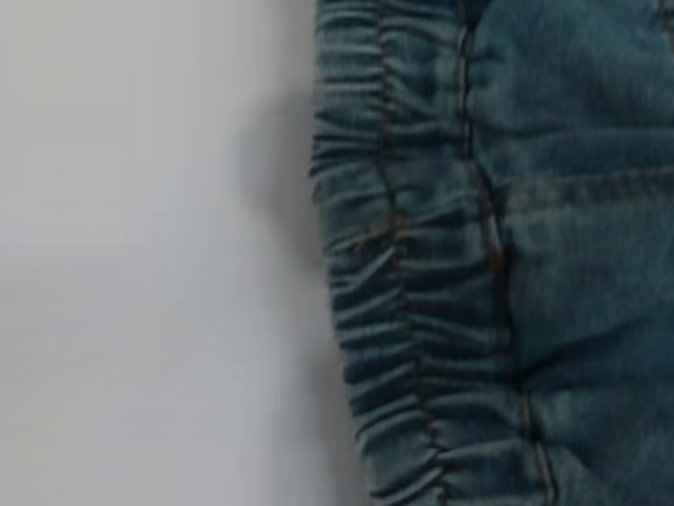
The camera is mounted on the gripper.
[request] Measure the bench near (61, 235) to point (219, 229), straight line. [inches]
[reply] 1.8 in
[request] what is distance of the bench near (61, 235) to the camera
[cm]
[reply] 25.9 cm
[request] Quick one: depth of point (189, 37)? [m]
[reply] 0.279 m
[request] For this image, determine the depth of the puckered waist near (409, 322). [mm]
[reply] 239 mm
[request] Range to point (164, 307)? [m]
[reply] 0.252 m
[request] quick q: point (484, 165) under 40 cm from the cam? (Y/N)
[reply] Y
